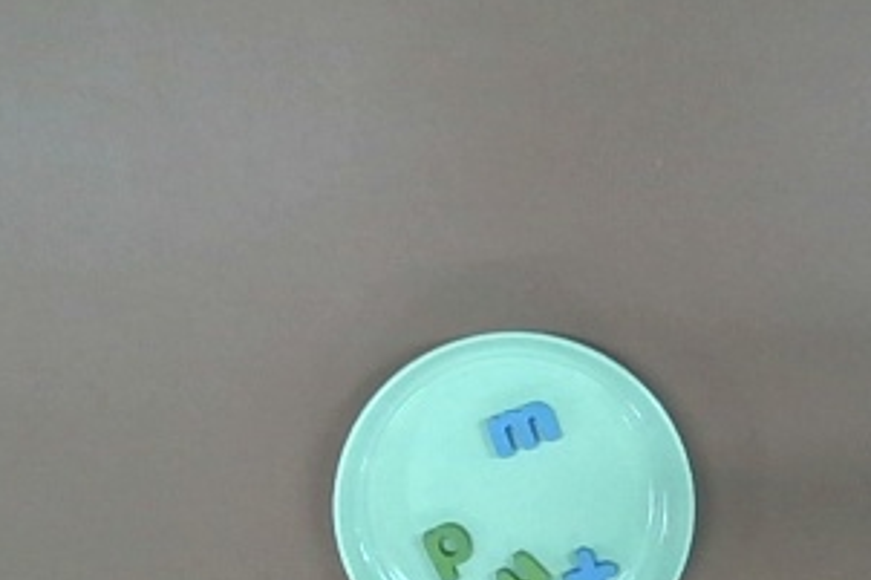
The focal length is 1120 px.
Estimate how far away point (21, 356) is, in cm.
63.6
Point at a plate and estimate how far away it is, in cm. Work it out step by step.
Location: (514, 500)
Opposite edges: (335, 506), (693, 506)
Size in the image = 693 − 335 = 358 px
Actual size ≈ 19.9 cm
Distance from the camera = focal length × actual size / size in the image = 1120 × 19.9 / 358 = 62.3 cm
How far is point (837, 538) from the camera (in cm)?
64.8
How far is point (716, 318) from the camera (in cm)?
63.1
